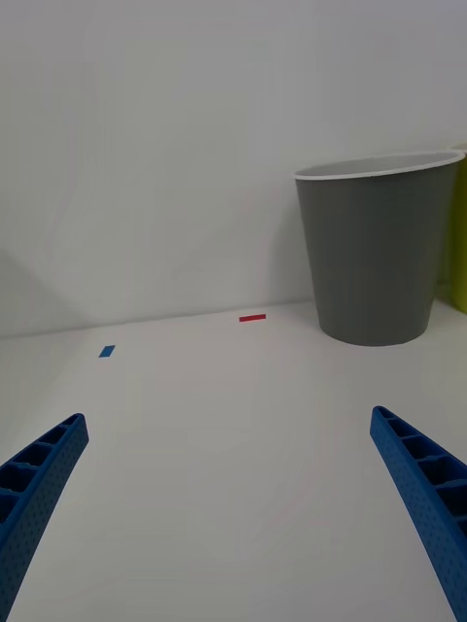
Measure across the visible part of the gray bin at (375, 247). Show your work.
Physical size ≈ 28.0 cm
Opposite edges: (378, 156), (403, 341)
Apparent size = √((403 - 378)² + (341 - 156)²) = 187 px
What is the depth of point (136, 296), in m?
0.699
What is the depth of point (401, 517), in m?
0.287
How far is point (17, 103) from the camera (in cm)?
57.0
